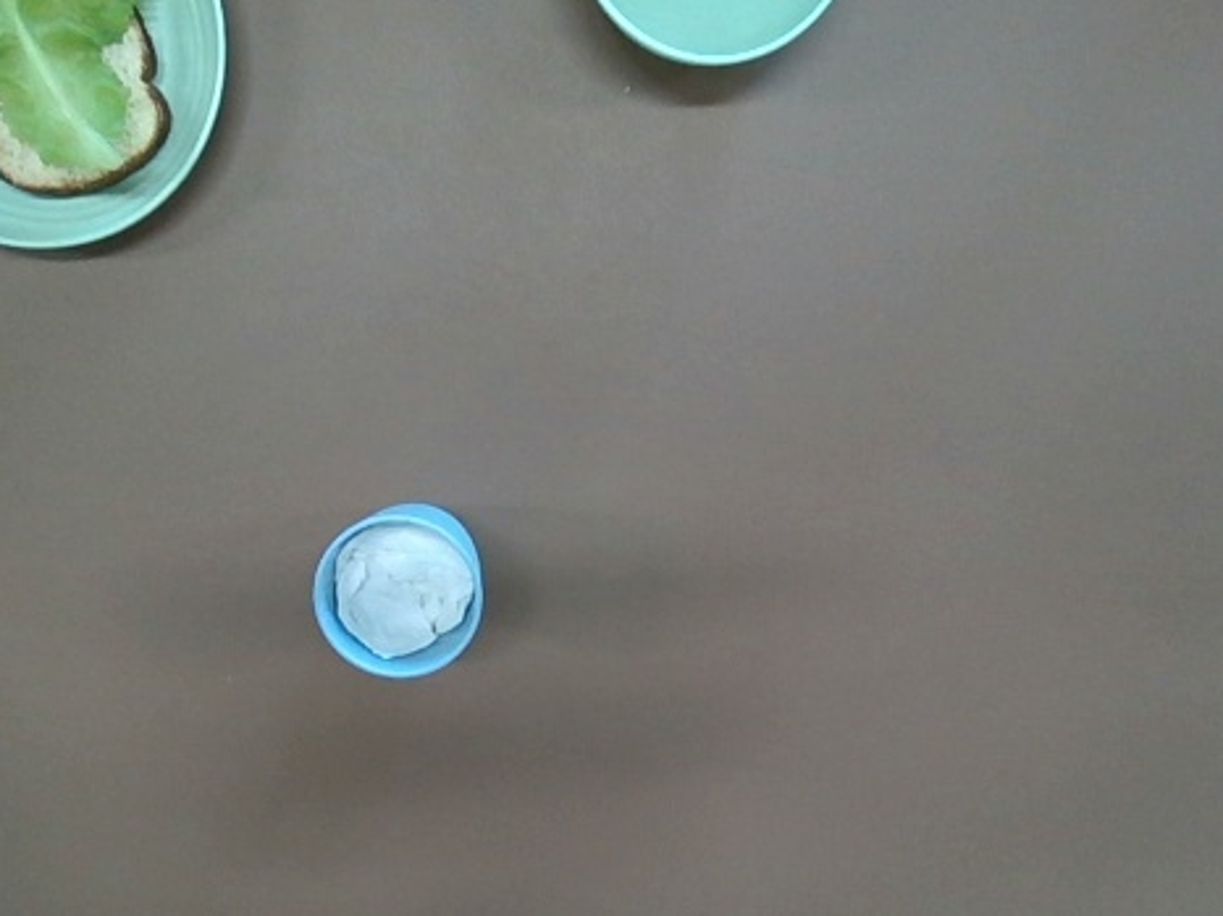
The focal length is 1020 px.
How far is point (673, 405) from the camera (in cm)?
56.0
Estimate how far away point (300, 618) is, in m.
0.583
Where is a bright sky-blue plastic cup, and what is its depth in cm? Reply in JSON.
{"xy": [408, 513], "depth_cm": 50.2}
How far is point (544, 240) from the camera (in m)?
0.536
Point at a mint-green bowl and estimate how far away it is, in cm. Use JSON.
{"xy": [694, 11], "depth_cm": 49.9}
